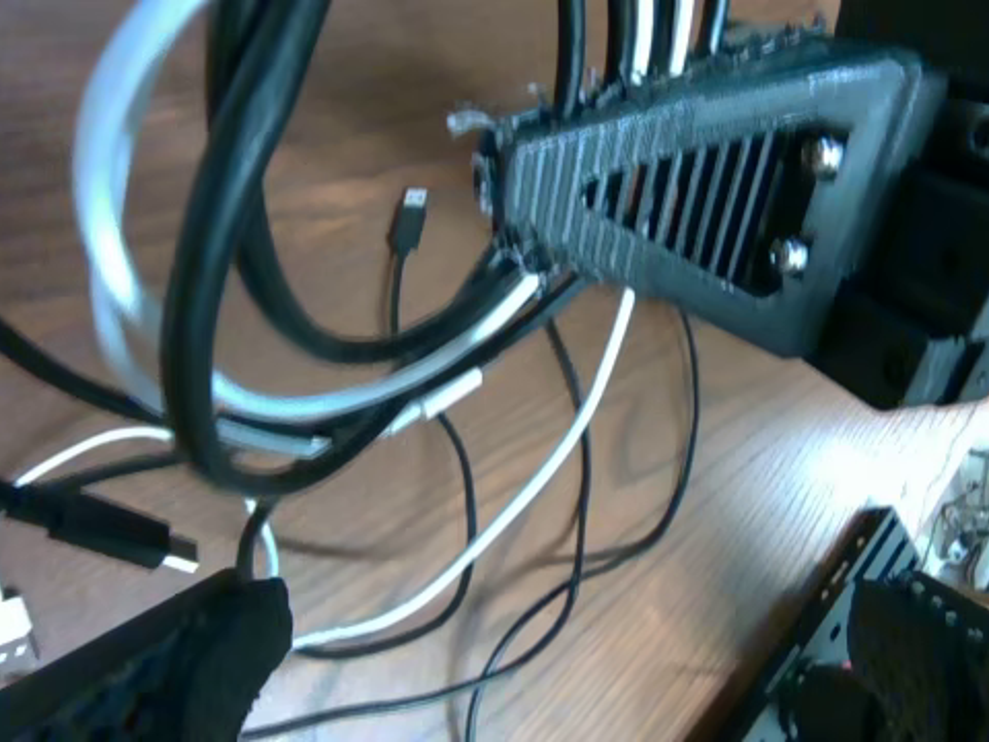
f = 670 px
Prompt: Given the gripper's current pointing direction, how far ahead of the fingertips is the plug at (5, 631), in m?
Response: Approximately 0.110m

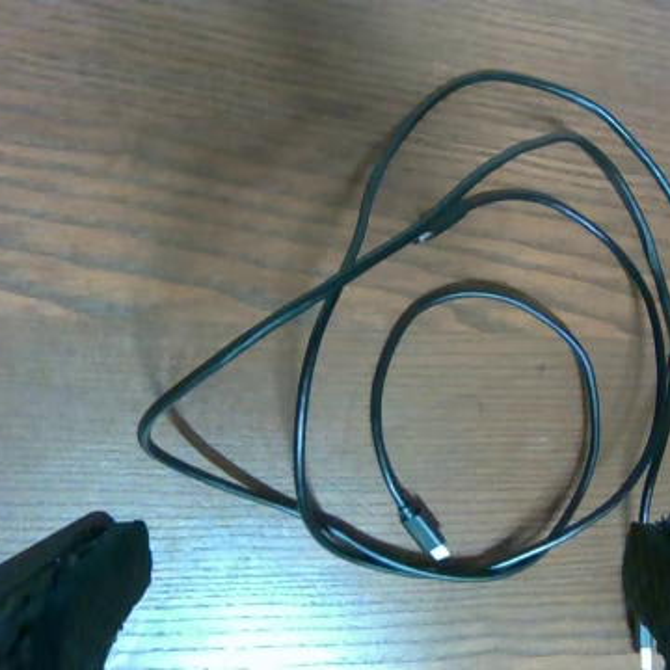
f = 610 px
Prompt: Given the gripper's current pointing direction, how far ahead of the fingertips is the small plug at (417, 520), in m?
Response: Approximately 0.142m

